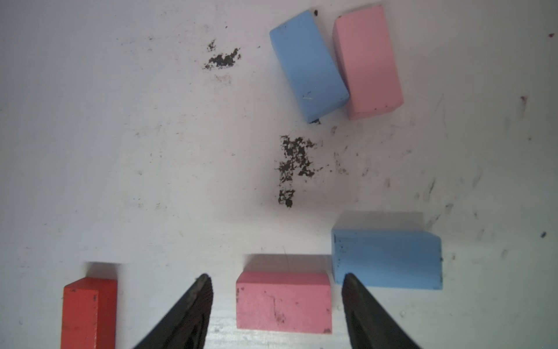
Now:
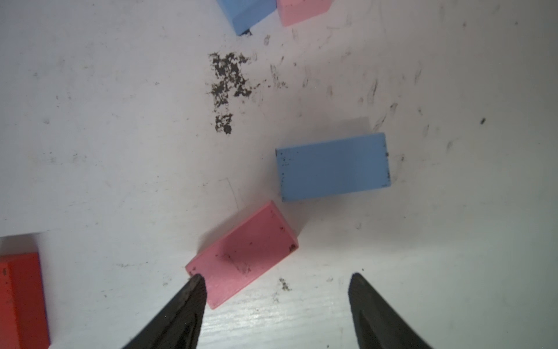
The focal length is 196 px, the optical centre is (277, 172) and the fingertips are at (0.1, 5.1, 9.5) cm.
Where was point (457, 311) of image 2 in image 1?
out of view
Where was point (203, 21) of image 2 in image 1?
[279, 107]
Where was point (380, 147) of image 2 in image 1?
[435, 251]
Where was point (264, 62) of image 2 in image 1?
[329, 149]
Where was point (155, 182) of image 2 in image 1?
[220, 239]
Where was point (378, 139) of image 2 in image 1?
[434, 243]
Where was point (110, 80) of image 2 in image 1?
[194, 147]
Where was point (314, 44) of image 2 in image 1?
[377, 139]
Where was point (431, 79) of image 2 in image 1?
[490, 186]
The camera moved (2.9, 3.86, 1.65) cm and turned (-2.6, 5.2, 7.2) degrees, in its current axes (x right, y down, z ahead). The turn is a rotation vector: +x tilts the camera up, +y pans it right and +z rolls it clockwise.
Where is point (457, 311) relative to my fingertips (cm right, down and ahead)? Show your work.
Match in image 1: out of view, so can't triangulate
Depth by eye ≈ 12.1 cm
Right of the camera ≈ 11.2 cm
Down from the camera ≈ 8.0 cm
Offset = (right, down, depth) - fingertips = (11.2, 8.0, 12.1) - (0.1, 5.1, 9.5) = (11.1, 2.9, 2.6) cm
Is that point where the fingertips would close? no
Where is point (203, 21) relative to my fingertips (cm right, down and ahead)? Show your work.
Match in image 1: (279, 107)
Lens distortion: small
Without the rotation = (279, 107) rotated by (2.6, -5.2, -7.2) degrees = (252, 98)
Shift in y = 98 - 21 = 77 px
Pixels from centre = 98 - 172 = -74 px
Depth = (focal length × move down - pixels from centre × move ahead) / shift = (196 × 3.86 - (-74) × 1.65) / 77 = (756.56 - (-122.1)) / 77 = 878.66 / 77 = 11.4 cm
Right of the camera ≈ -4.3 cm
Down from the camera ≈ -8.2 cm
Offset = (right, down, depth) - fingertips = (-4.3, -8.2, 11.4) - (0.1, 5.1, 9.5) = (-4.4, -13.3, 1.9) cm
Is that point where the fingertips would close? no
